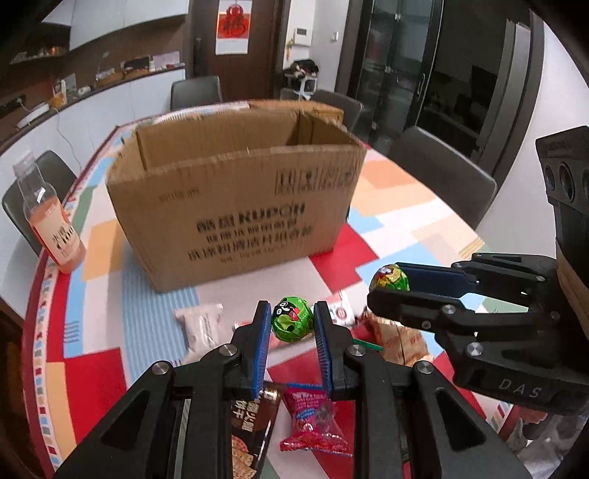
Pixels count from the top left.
Find a red packet and give the pixel.
Answer:
x=313, y=420
Give the pixel coordinates of an open cardboard box.
Answer:
x=235, y=206
From the camera's point of view, which is nearer: the spot at x=442, y=341 or the brown cracker packet at pixel x=252, y=427?
Answer:
The spot at x=442, y=341
Estimate how far the white packet at pixel x=200, y=325 lies from the spot at x=112, y=283 in the physical scene. A rough figure will do.
Answer:
16 centimetres
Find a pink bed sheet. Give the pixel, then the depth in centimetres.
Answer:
Not in the image
